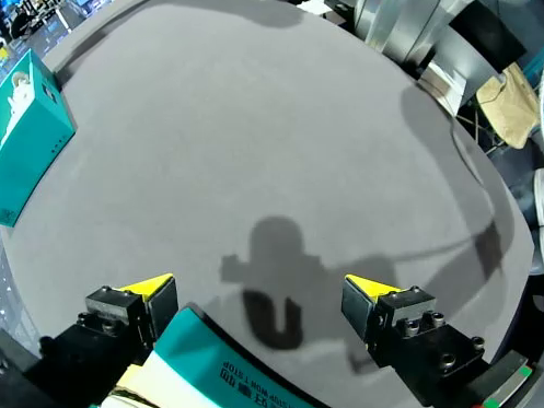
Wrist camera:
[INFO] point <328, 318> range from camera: 285 millimeters.
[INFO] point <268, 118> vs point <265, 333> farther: Point <268, 118>.
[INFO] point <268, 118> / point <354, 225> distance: 209 millimeters.
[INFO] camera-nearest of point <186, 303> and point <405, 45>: Point <186, 303>.
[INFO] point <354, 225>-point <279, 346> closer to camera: Point <279, 346>.
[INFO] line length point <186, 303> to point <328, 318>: 195 millimeters.
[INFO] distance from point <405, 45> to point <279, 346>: 906 millimeters.
